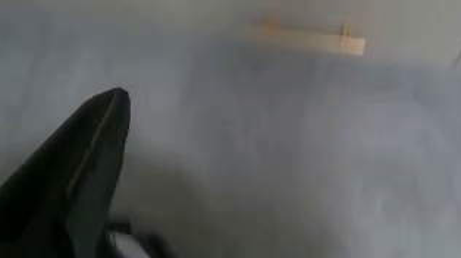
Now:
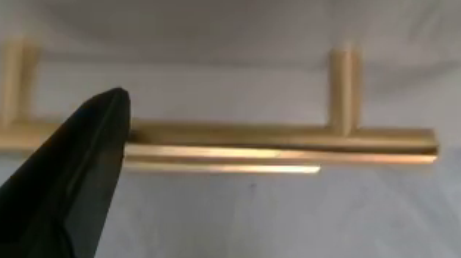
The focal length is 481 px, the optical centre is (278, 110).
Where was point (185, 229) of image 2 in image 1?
[274, 123]
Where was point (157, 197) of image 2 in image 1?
[258, 99]
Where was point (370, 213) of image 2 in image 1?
[404, 128]
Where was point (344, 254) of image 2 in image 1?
[382, 154]
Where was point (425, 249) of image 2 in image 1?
[442, 159]
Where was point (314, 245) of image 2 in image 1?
[361, 145]
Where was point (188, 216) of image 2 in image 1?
[277, 114]
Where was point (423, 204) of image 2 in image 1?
[444, 127]
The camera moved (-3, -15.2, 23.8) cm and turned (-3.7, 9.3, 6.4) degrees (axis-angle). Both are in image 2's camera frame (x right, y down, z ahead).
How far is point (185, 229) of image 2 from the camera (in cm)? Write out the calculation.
Match in image 1: (274, 123)
Lens distortion: small
Corrected for the turn = (274, 123) rotated by (3.7, -9.3, -6.4) degrees = (195, 97)
Parallax in y = 97 - 229 = -132 px
Pixels from centre = 97 - 110 = -13 px
Depth = (focal length * move down - pixels from centre * move ahead) / parallax = (481 * (-15.2) - (-13) * 23.8) / (-132) = (-7311.2 - (-309.4)) / (-132) = -7001.8 / (-132) = 53.0 cm
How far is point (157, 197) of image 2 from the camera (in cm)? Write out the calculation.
Match in image 1: (258, 99)
Lens distortion: small
Corrected for the turn = (258, 99) rotated by (3.7, -9.3, -6.4) degrees = (176, 74)
Parallax in y = 74 - 197 = -123 px
Pixels from centre = 74 - 110 = -36 px
Depth = (focal length * move down - pixels from centre * move ahead) / parallax = (481 * (-15.2) - (-36) * 23.8) / (-123) = (-7311.2 - (-856.8)) / (-123) = -6454.4 / (-123) = 52.5 cm
